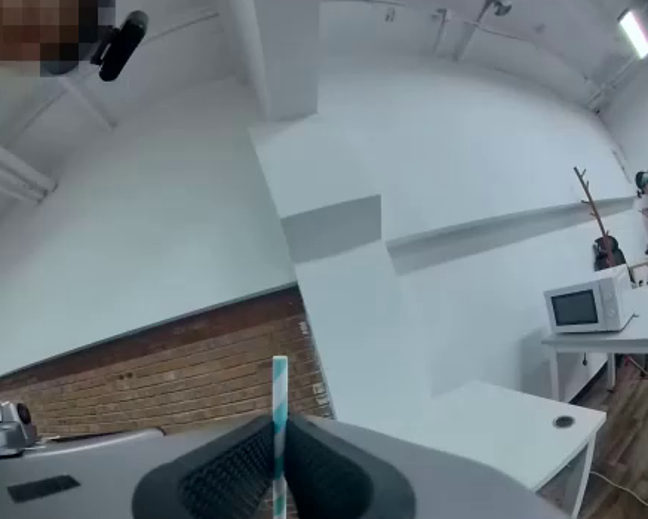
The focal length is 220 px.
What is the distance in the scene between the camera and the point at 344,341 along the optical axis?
33.11 inches

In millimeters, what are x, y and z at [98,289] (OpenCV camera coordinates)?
(-1183, 109, 822)

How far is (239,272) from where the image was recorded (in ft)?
3.073

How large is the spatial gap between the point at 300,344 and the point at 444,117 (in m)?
1.688

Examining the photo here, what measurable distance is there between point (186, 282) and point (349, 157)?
2.924 ft

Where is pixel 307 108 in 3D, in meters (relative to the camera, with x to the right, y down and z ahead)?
(-0.052, -0.693, 0.969)

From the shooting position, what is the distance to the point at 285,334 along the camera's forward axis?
100.2cm

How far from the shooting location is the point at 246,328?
98.8cm

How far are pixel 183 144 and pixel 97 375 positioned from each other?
1.496 meters

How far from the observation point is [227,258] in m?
0.949

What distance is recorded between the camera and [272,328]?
100.3cm

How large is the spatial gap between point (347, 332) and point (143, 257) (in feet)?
3.427

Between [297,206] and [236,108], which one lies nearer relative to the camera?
[297,206]

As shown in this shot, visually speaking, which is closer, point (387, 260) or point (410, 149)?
point (387, 260)

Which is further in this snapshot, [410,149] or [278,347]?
[410,149]

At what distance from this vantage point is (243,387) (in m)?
0.899

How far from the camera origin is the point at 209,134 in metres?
1.168

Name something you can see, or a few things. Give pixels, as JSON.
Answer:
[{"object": "teal-and-white striped straw", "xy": [280, 390]}]
